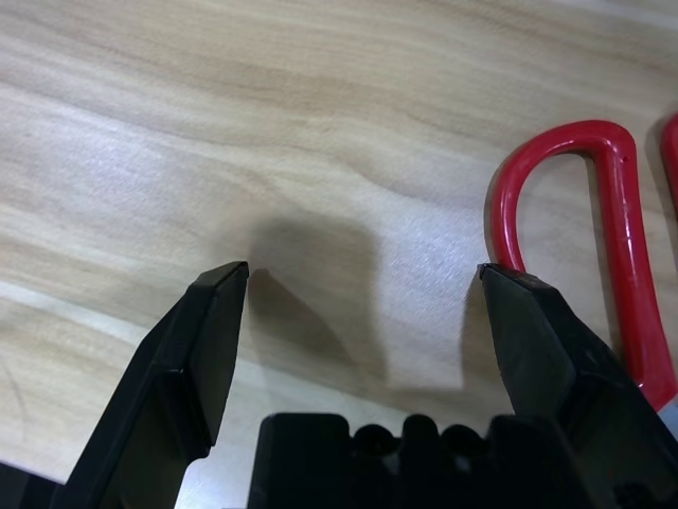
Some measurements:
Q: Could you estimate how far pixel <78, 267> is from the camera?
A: 14.3 cm
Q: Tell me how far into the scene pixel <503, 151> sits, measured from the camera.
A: 13.1 cm
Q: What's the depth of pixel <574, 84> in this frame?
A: 12.7 cm
